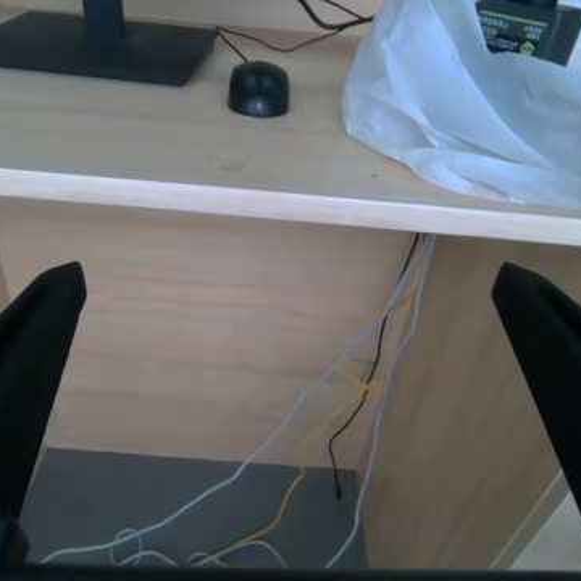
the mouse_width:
1.8 in
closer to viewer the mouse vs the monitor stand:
the mouse
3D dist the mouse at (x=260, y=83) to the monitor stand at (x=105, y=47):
7.4 in
